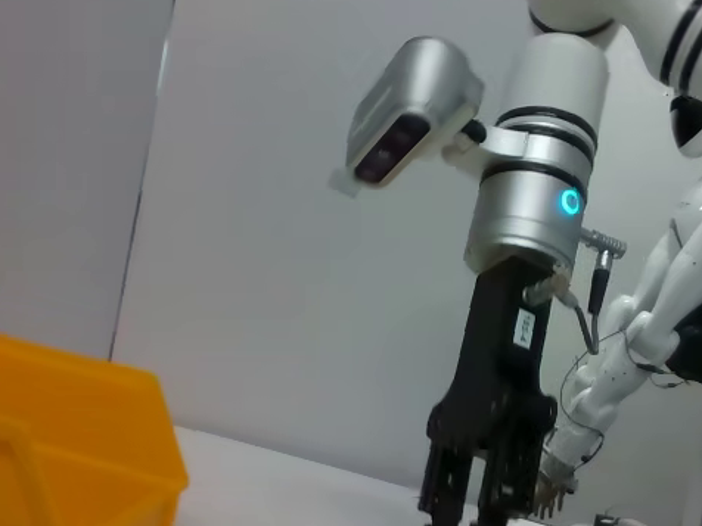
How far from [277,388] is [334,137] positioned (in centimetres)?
24.3

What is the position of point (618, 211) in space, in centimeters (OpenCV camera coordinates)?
(76.4, -14.8, 255.3)

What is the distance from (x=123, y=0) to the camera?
30.55 inches

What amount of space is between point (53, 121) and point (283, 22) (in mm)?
223

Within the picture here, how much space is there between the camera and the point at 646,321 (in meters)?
1.888

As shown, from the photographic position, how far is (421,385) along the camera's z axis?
2.734 ft

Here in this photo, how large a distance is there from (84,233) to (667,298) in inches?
55.15

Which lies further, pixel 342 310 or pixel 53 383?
pixel 342 310

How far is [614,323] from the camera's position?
2.181 meters

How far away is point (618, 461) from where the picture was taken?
2.444m

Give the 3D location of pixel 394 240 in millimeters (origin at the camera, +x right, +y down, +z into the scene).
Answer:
(40, -21, 829)

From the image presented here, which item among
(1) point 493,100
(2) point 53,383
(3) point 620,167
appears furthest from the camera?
(3) point 620,167

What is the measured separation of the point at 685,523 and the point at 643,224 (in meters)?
0.832

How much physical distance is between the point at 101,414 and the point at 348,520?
0.238 m

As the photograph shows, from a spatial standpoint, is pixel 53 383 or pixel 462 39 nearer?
pixel 53 383

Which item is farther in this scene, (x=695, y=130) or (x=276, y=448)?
(x=695, y=130)

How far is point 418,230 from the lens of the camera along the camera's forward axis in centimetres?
82.5

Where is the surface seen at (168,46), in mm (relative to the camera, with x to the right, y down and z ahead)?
(-171, -204, 852)

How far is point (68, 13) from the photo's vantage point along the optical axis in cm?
76.2

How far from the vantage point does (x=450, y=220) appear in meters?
0.819

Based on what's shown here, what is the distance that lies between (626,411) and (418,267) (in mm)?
1791

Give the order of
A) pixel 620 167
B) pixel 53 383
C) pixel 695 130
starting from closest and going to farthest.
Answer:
pixel 53 383
pixel 695 130
pixel 620 167

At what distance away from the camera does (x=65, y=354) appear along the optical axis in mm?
572
